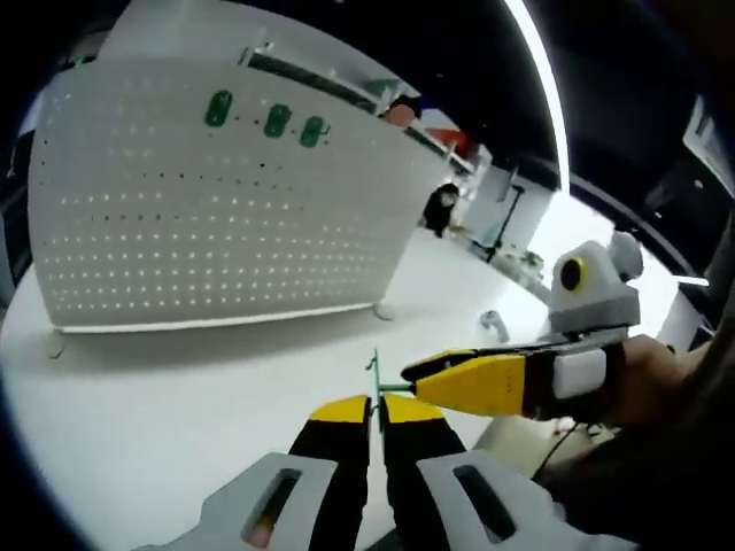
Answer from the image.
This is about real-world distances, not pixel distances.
Now find how far the spot at x=450, y=264 is from the spot at x=455, y=412. Tell me briefly. About 100.0 centimetres, straight-line.
Now find how far the spot at x=474, y=183 is from the spot at x=453, y=389. Tell me briefly. About 518.5 centimetres, straight-line.
Now find how far the spot at x=316, y=185 is from the spot at x=391, y=238. Tell me briefly. About 21.0 centimetres, straight-line.
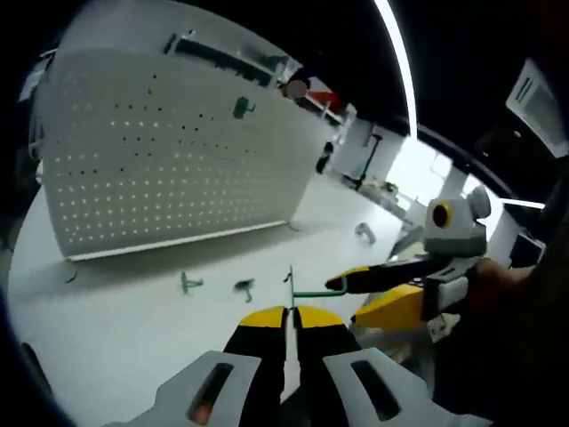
Now find how far the spot at x=152, y=244 is from the spot at x=215, y=180. Tell me briefly. About 20.1 centimetres, straight-line.
Now find how far the spot at x=194, y=89 is from the spot at x=270, y=238. Tell me briefly. About 44.1 centimetres, straight-line.
Now find how far the spot at x=436, y=134 is from the spot at x=261, y=231. Tell me briefly. About 538.5 centimetres, straight-line.
